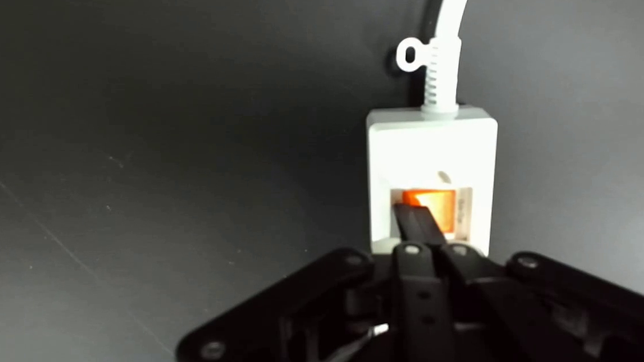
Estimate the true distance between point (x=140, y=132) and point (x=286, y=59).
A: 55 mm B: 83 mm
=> B: 83 mm
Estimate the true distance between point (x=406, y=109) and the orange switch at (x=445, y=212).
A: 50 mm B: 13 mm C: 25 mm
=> A: 50 mm
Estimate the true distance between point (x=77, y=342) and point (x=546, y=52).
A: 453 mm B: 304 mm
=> B: 304 mm
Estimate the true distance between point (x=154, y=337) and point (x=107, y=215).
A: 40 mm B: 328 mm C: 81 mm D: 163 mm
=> C: 81 mm
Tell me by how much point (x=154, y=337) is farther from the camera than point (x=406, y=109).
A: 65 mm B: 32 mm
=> A: 65 mm
